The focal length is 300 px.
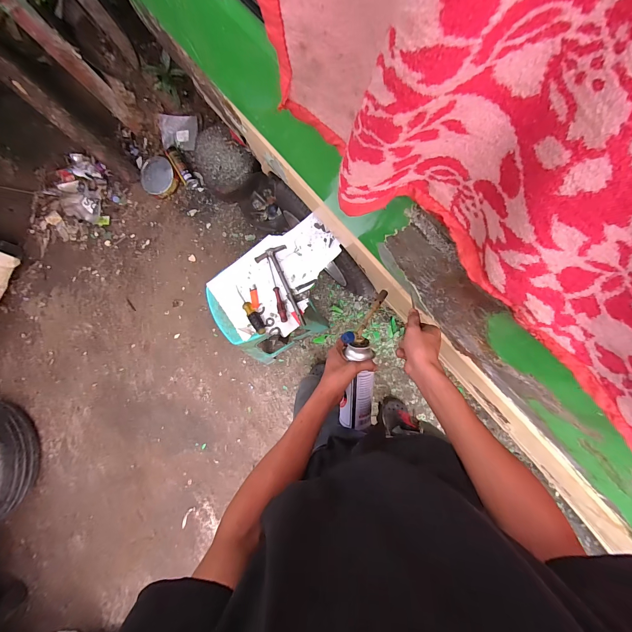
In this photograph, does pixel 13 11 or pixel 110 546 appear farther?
pixel 110 546

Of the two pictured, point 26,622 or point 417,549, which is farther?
point 26,622

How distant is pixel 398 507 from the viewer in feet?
1.00

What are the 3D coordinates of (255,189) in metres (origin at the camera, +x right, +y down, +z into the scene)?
(-0.280, -0.588, 1.402)

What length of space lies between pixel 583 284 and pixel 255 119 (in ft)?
3.95

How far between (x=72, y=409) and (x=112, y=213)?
98.9cm

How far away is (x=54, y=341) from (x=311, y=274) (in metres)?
1.45

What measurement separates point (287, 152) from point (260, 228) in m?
0.36

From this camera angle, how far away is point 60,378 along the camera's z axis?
4.841 feet

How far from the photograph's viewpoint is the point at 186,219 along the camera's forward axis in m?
1.50

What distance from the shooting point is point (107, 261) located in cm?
153.8

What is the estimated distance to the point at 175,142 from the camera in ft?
4.77

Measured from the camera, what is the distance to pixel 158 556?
1341mm

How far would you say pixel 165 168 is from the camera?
4.761 ft

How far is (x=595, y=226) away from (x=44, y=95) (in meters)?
1.76

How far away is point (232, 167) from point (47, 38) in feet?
2.33

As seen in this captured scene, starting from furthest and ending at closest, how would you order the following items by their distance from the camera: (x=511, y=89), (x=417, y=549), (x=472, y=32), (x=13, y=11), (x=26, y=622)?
(x=26, y=622), (x=13, y=11), (x=417, y=549), (x=511, y=89), (x=472, y=32)

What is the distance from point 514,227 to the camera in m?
0.28

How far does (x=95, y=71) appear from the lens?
122.4cm

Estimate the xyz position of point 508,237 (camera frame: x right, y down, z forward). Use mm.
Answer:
(183, -75, 287)

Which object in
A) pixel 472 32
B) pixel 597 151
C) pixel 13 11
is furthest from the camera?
pixel 13 11

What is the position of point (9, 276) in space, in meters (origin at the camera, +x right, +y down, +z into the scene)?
(-1.537, -0.198, 1.516)

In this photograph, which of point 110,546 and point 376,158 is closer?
point 376,158
